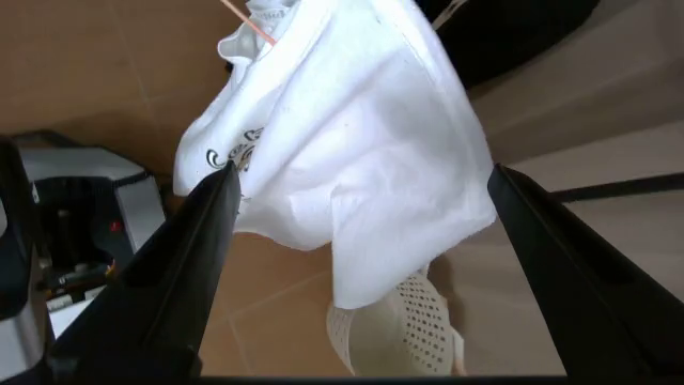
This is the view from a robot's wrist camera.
(1) Report the depth value at pixel <499, 56>. Tell me briefly.
Solution: Somewhere near 69.8 cm.
(2) Of pixel <522, 340> and pixel <90, 277>, which has the smaller depth? Answer in a sentence.
Solution: The closer one is pixel <90, 277>.
(3) Between pixel <111, 80> and pixel <561, 129>, which is further from where the shot was taken? Answer in a sentence.
Solution: That's pixel <111, 80>.
(4) Could you estimate how far pixel <121, 46> is from the camera? Tell me briefly.
Solution: Depth: 117.6 cm.
